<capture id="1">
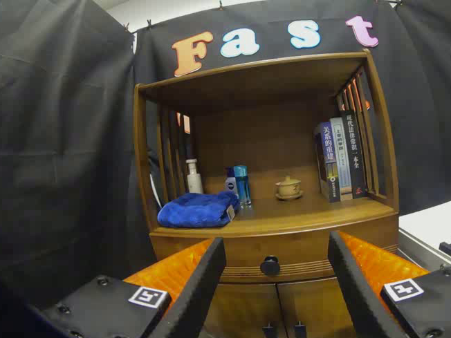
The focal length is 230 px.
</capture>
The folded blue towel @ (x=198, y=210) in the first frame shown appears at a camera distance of 52 cm.
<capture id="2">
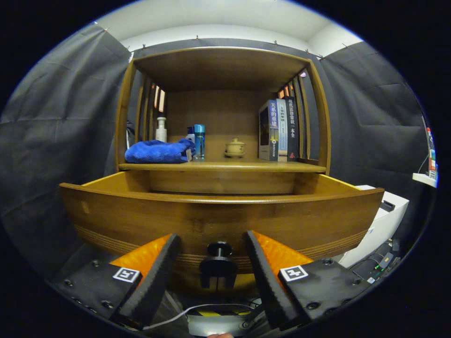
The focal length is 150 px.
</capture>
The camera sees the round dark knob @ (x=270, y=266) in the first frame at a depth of 41 cm.
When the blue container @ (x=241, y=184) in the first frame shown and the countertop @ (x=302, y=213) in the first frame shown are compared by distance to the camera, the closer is the countertop.
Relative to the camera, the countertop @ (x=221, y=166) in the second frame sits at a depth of 35 cm.
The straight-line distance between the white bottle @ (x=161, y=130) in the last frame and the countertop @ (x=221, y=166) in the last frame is 37 cm.
